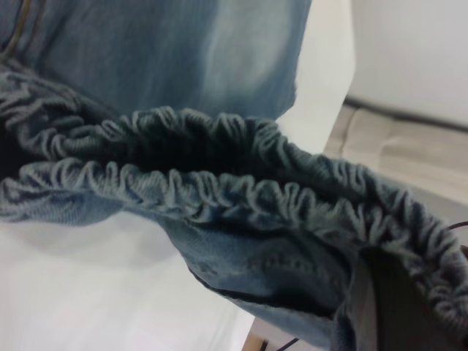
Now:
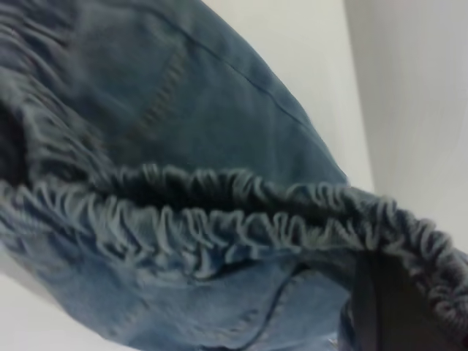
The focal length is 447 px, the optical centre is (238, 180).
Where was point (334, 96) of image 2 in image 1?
out of view
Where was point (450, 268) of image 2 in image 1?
on the gripper
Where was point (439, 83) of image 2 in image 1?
out of view
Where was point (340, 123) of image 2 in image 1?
out of view
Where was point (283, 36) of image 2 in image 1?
out of view
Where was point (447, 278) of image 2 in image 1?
on the gripper
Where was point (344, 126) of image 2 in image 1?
out of view
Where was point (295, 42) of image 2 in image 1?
out of view
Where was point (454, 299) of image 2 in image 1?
on the gripper
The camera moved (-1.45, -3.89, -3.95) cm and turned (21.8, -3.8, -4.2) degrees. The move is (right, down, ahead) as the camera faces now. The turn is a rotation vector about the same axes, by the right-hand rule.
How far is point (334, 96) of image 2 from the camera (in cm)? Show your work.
Same point in image 1: out of view, so can't triangulate
Depth by eye: about 48.9 cm
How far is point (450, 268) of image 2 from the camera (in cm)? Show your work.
Same point in image 1: it moves with the camera, so can't triangulate
Depth by eye: about 10.9 cm
